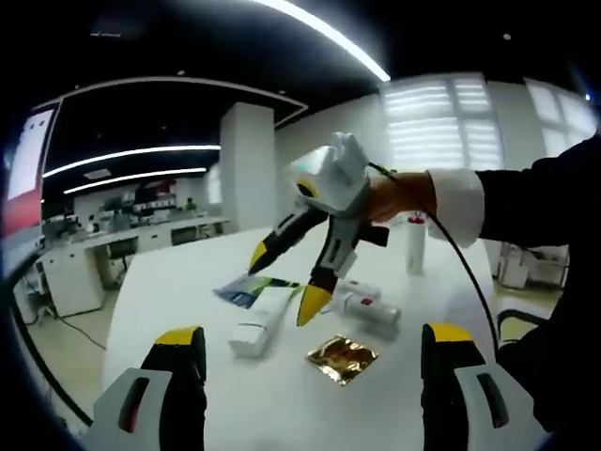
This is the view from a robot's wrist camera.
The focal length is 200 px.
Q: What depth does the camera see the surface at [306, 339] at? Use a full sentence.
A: Looking through the camera, the surface at [306, 339] is about 24.0 cm away.
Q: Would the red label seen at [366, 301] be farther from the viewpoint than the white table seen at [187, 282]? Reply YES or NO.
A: NO.
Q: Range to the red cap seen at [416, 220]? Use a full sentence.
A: Seen from the camera, the red cap seen at [416, 220] lies at a depth of 39.0 cm.
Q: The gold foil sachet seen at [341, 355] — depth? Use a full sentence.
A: From where the picture was taken, the gold foil sachet seen at [341, 355] is about 20.3 cm away.
